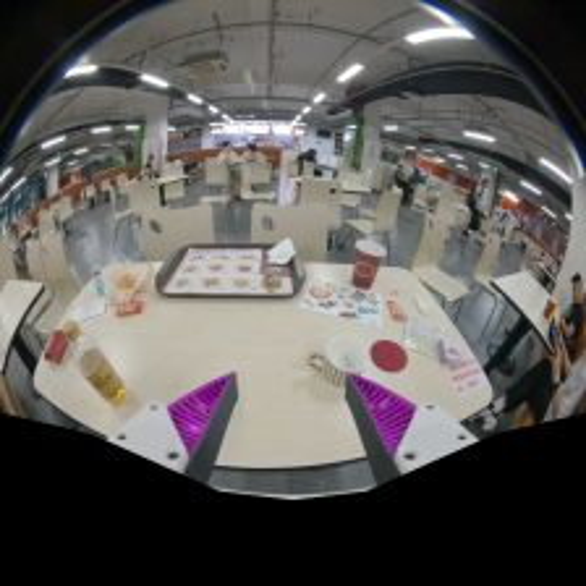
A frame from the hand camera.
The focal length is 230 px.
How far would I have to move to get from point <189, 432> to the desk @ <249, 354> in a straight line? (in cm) 37.1 centimetres
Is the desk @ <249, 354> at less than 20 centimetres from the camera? no
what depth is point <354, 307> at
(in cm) 59.2 centimetres
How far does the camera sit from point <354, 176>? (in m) 2.921 metres
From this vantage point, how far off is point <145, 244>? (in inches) 33.8 inches
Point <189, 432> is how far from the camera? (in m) 0.076 metres
